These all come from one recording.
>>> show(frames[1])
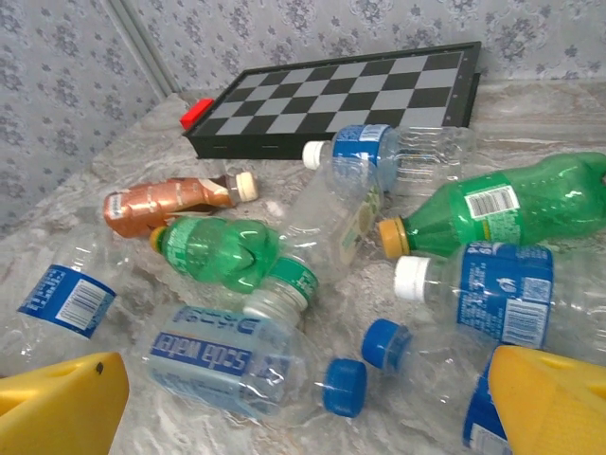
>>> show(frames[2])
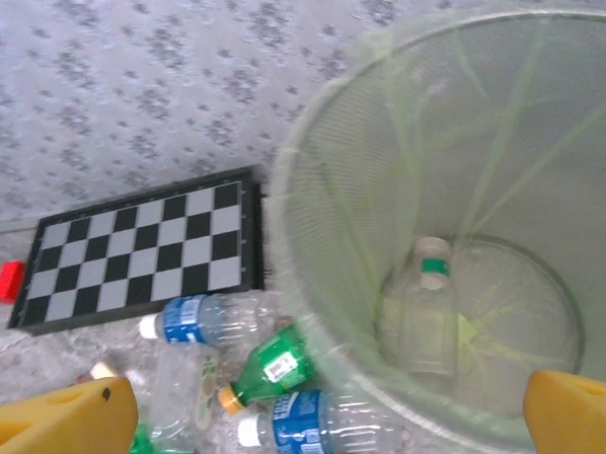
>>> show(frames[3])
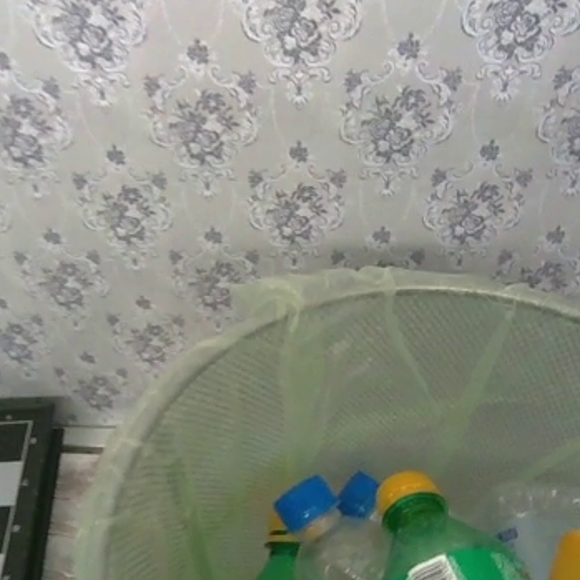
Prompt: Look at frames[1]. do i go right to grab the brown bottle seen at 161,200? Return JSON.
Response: {"answer": false}

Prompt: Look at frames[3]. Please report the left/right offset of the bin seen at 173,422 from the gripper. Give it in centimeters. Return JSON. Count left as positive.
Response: {"left_cm": 2.1}

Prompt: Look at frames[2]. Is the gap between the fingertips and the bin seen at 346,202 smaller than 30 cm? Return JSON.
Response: {"answer": true}

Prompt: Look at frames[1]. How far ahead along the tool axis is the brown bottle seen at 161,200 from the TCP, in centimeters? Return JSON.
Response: {"answer_cm": 29.7}

